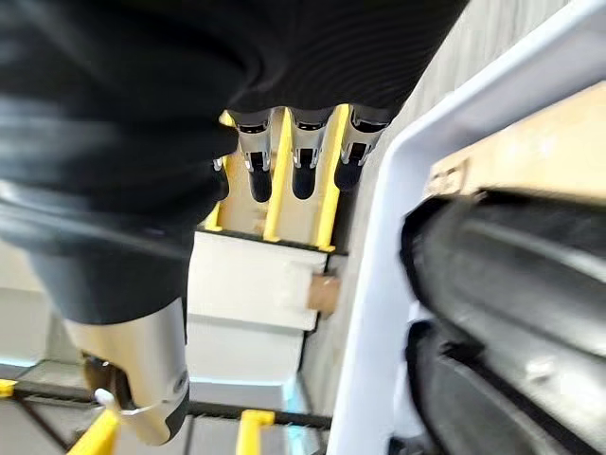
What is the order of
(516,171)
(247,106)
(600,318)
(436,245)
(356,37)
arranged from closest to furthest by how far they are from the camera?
(356,37), (247,106), (600,318), (516,171), (436,245)

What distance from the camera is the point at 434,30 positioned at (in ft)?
0.205

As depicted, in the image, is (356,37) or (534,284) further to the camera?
(534,284)

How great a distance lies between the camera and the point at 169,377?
0.083 meters

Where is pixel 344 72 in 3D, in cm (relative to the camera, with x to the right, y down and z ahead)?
(1.3, -4.0, 7.1)

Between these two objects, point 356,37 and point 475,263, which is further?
point 475,263

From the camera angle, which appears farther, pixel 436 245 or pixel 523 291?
pixel 436 245

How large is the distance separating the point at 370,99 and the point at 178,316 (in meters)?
0.079

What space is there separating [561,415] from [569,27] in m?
0.235

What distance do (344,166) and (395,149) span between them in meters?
0.259

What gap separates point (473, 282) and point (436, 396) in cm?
14.0

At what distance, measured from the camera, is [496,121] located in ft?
0.880

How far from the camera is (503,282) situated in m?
0.227

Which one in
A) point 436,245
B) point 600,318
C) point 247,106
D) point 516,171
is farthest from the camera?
point 436,245

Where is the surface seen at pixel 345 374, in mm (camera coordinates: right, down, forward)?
(81, 191, 430)

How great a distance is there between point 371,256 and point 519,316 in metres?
0.214

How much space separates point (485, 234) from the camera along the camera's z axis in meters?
0.248

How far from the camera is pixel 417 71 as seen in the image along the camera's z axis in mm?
76

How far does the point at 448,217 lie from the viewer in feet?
0.969

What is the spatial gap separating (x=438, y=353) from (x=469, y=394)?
0.047 m

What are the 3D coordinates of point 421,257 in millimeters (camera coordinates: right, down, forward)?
(144, 17, 324)

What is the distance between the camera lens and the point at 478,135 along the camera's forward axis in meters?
0.295

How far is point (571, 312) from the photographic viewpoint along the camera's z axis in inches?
7.29
